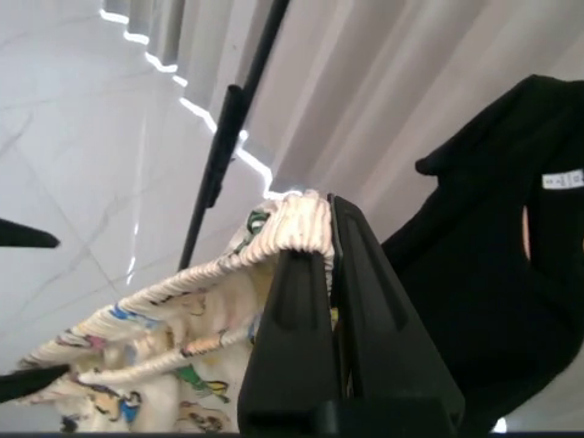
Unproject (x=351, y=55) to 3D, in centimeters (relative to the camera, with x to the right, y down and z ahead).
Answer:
(16.7, -46.5, 111.4)

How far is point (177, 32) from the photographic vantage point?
1584mm

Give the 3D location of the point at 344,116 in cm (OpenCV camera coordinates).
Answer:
(16.0, -31.3, 119.6)

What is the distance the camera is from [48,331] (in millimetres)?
982

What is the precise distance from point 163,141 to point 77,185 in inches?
14.27

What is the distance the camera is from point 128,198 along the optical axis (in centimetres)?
129.6

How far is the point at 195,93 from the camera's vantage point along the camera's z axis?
157.4 centimetres

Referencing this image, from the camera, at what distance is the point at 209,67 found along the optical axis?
1472 millimetres

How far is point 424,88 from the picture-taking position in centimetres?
100.3

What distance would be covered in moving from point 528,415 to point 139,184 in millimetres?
1390

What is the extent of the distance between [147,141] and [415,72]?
97.6cm

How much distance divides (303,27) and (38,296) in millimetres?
1052

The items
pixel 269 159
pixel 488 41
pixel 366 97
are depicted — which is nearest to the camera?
pixel 488 41

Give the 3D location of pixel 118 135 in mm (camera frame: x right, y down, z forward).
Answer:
(-637, -307, 1439)

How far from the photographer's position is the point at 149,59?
1744mm

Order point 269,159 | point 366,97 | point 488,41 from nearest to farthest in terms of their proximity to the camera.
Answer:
point 488,41
point 366,97
point 269,159

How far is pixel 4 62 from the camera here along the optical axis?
1462 mm

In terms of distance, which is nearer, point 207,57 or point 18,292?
point 18,292

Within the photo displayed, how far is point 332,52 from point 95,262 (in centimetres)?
91.0

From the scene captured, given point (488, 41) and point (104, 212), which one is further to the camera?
point (104, 212)

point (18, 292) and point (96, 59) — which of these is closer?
point (18, 292)

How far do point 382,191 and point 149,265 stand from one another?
73.2 cm

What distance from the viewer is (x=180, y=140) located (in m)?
1.52
